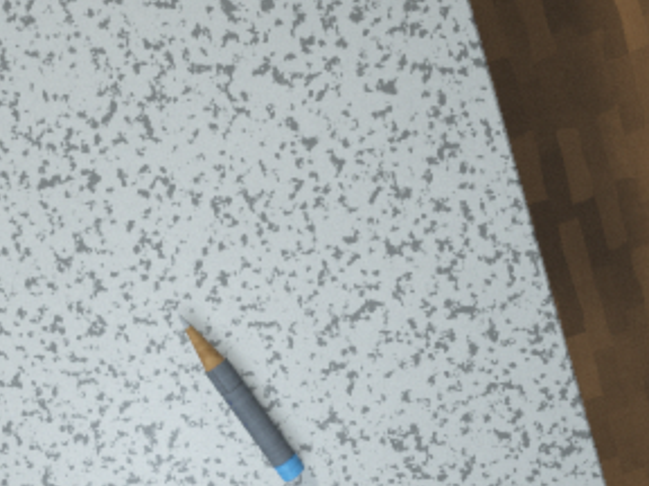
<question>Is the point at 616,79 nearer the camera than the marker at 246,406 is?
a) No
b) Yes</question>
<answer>a</answer>
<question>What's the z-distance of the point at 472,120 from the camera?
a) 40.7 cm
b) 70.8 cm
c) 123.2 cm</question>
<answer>a</answer>
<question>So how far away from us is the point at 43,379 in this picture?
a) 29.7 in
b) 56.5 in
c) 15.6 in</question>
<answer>c</answer>
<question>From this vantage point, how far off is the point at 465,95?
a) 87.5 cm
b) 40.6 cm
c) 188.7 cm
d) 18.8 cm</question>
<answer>b</answer>
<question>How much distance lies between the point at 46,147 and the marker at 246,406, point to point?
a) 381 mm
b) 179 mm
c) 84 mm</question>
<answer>b</answer>
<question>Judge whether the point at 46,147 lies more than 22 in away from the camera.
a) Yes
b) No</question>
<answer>b</answer>
